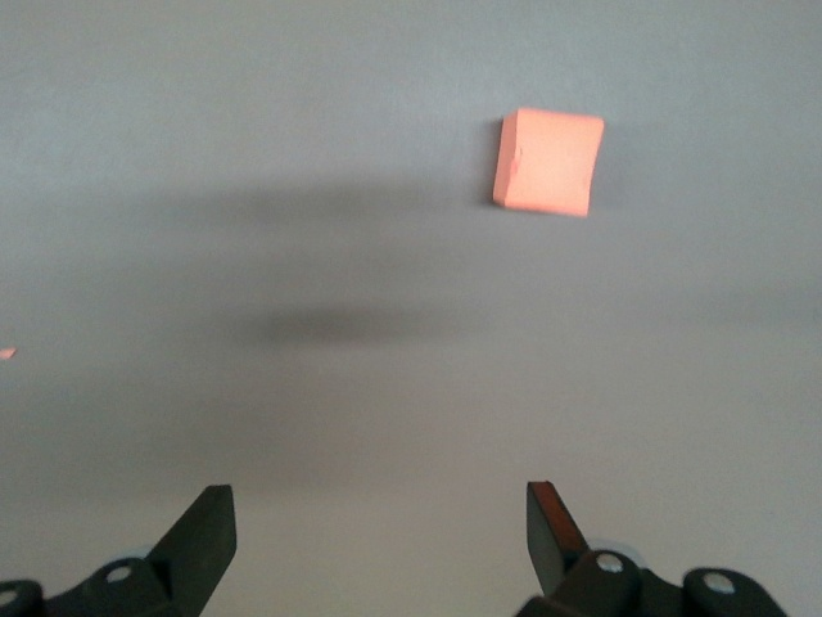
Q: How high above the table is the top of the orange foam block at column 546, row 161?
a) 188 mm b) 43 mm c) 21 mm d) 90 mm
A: b
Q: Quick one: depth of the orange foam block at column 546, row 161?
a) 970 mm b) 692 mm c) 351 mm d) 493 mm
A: c
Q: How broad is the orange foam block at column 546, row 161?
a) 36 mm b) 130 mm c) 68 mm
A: c
